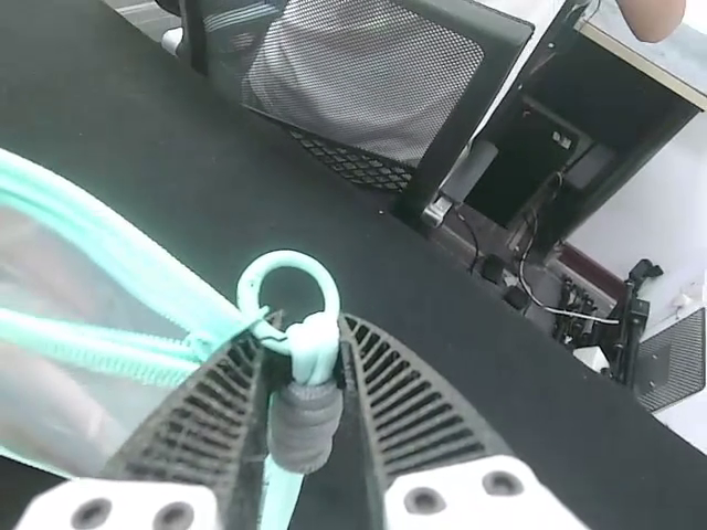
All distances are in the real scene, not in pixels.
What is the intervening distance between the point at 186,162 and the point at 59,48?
0.564 feet

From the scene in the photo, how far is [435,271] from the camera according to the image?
444 millimetres

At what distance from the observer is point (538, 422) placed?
385mm

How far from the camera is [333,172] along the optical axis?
1.552ft

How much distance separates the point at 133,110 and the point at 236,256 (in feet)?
0.564

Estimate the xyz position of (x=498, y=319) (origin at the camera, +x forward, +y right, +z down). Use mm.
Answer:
(436, 119, 48)

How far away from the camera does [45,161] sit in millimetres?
372

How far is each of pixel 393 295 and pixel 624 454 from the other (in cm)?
22.3

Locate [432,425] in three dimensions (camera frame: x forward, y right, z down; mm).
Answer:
(90, 13, 29)

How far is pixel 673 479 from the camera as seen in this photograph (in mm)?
403

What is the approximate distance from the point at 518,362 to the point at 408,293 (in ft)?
0.356

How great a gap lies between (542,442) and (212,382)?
340 mm

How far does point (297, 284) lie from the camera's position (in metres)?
0.400

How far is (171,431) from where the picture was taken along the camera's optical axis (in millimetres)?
87

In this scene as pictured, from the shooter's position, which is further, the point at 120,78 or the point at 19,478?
the point at 120,78

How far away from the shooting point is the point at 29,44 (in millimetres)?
440

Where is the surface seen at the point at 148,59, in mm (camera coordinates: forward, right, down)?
(480, -206, -198)

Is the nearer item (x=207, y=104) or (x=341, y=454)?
(x=341, y=454)

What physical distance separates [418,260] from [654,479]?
0.257 meters

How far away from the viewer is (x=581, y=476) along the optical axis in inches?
14.58
